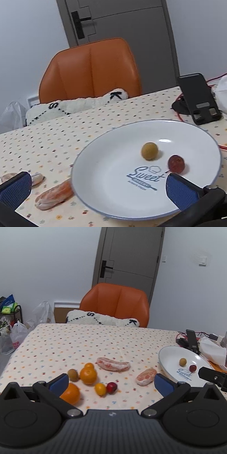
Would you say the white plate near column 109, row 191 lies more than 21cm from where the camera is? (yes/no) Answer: Yes.
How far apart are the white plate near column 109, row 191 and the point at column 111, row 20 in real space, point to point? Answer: About 161.4cm, straight-line.
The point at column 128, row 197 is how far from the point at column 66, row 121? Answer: 34.5cm or so.
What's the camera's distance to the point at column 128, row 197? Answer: It's 26.2cm away.
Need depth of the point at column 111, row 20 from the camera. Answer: It's roughly 163.1cm from the lens.
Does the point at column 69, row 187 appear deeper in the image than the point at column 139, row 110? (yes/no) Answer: No.
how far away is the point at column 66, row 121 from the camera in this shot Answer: 56.0cm.
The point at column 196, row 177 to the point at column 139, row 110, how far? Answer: ~27.6cm
